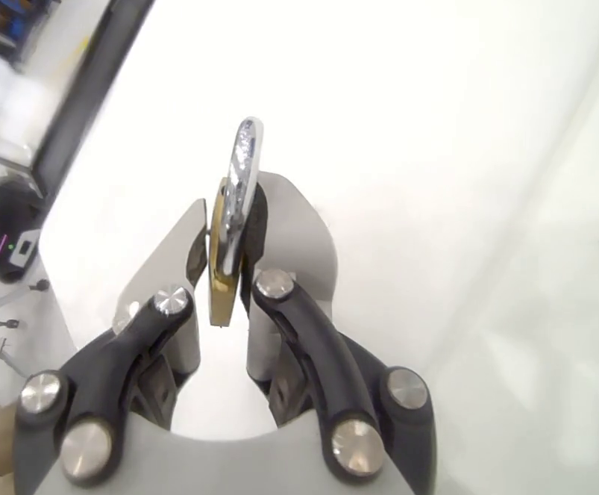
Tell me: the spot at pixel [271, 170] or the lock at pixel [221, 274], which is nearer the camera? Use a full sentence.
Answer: In the depth comparison of the spot at pixel [271, 170] and the lock at pixel [221, 274], the closer one is the lock at pixel [221, 274].
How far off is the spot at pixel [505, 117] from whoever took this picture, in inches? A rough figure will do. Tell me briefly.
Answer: The depth of the spot at pixel [505, 117] is 6 in.
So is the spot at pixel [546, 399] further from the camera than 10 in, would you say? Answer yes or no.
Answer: No
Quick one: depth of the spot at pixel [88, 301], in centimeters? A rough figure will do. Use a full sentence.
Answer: Relative to the camera, the spot at pixel [88, 301] sits at a depth of 29 cm.
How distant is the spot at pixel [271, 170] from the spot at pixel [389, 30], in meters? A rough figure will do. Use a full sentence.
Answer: Going straight from the spot at pixel [389, 30] to the spot at pixel [271, 170] covers 0.10 m.
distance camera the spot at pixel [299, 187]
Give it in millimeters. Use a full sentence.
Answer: The distance from the camera to the spot at pixel [299, 187] is 198 mm.
